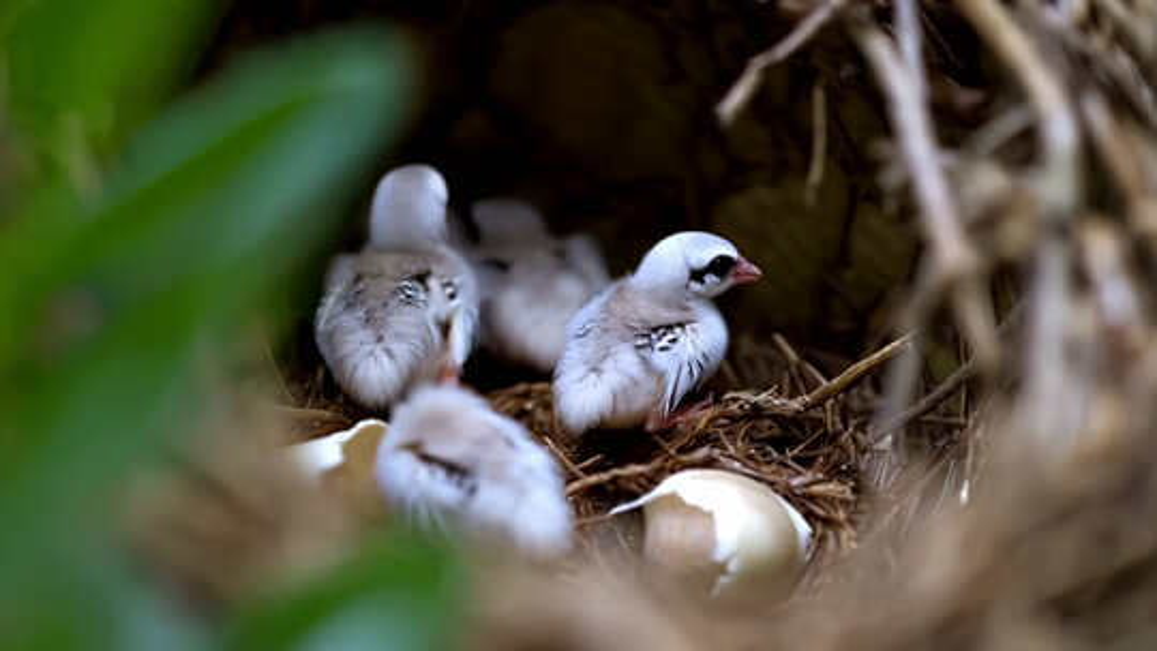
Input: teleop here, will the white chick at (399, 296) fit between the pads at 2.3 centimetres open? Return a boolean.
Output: false
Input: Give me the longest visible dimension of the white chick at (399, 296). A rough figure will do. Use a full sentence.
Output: The length of the white chick at (399, 296) is about 6 centimetres.
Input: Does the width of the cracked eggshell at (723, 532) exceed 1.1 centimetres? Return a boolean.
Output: true
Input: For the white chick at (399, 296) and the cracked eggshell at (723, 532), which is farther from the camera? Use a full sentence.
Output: Ranking the white chick at (399, 296) and the cracked eggshell at (723, 532) by depth, the farther comes out as the white chick.
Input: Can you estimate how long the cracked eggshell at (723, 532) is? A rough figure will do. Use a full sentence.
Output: The length of the cracked eggshell at (723, 532) is about 4 centimetres.
